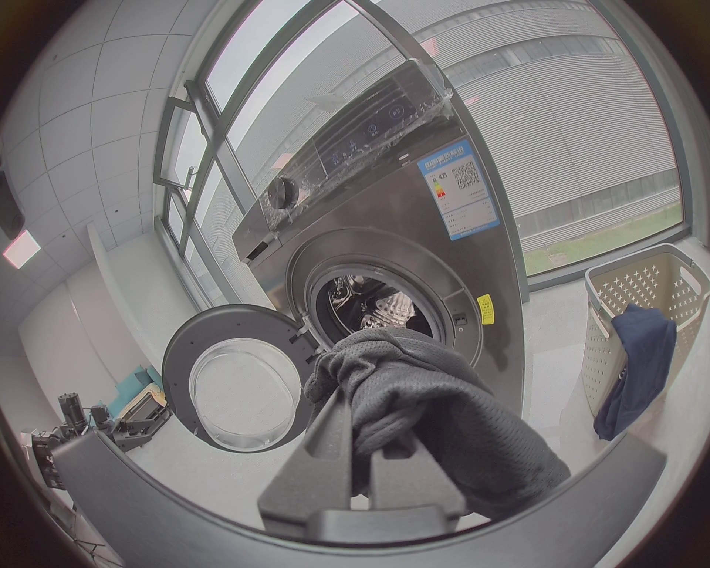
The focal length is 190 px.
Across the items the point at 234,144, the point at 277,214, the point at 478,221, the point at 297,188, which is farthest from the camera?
the point at 234,144

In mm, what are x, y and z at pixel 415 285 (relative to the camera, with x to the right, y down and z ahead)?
(97, 3, 305)

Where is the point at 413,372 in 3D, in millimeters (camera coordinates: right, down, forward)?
(23, 36, 71)

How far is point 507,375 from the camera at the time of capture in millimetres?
284

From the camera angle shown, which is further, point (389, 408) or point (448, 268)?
point (448, 268)

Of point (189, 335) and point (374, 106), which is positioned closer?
point (374, 106)

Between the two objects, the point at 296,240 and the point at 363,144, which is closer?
the point at 363,144

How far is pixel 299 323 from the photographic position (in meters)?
0.527

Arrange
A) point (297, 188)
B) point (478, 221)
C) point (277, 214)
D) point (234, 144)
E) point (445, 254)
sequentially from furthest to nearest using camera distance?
point (234, 144)
point (277, 214)
point (297, 188)
point (445, 254)
point (478, 221)

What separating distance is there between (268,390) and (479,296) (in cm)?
52.0

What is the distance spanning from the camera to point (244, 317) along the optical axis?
425 mm

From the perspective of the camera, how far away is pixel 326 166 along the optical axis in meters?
0.254

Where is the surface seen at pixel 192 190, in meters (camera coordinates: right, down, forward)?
(-1.991, -1.138, 1.748)

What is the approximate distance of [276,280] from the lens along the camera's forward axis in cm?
47.5

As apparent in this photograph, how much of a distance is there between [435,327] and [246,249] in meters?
0.478

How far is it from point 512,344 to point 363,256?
294 mm

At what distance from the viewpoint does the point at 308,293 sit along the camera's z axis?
0.438m

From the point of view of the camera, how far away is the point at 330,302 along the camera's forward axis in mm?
530

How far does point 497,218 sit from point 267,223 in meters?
0.400

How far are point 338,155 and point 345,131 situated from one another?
0.113ft

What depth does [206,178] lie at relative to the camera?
61.12 inches

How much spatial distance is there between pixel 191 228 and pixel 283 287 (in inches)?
109.18

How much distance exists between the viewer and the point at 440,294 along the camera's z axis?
289mm
